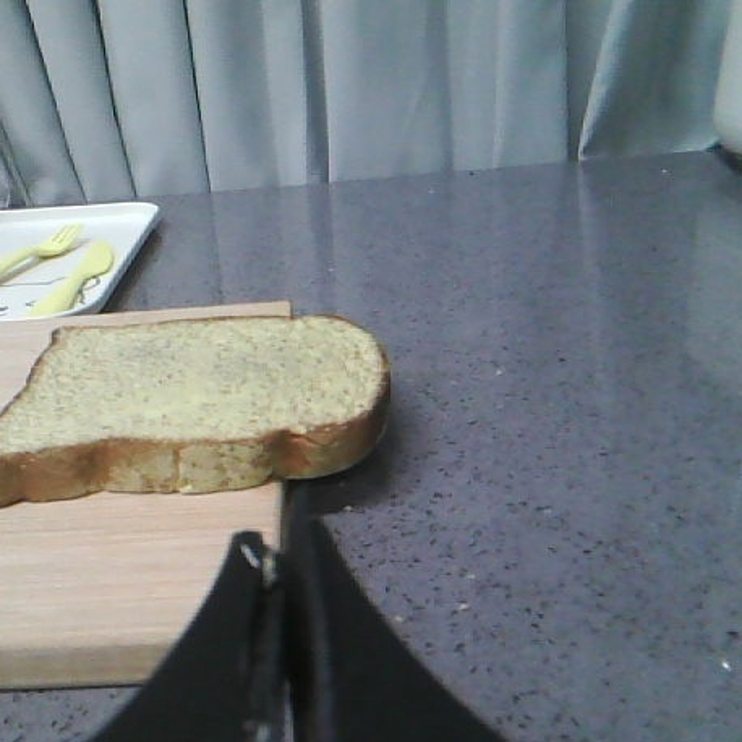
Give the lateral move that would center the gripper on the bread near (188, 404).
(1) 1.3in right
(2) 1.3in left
(2)
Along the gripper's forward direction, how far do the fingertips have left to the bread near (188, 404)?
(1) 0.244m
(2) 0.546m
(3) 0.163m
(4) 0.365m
(3)
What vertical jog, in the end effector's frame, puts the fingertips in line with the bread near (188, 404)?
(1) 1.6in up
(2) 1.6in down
(2)
